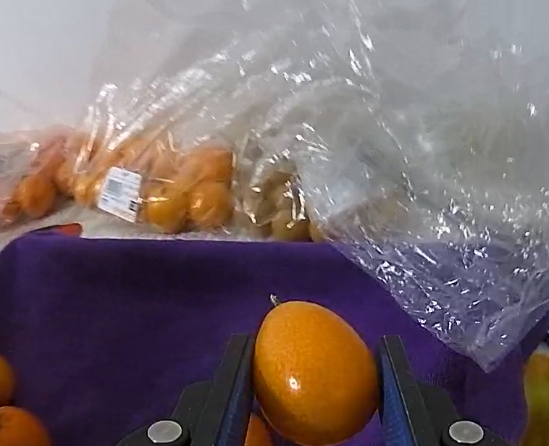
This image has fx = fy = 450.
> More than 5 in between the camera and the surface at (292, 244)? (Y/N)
Y
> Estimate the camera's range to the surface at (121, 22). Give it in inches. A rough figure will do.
14 in
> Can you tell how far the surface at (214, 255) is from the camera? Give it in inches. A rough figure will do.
10 in
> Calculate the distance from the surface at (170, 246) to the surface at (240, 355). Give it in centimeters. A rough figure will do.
17 cm
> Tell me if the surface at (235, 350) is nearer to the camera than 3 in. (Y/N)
N
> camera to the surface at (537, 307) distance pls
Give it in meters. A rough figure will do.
0.15 m
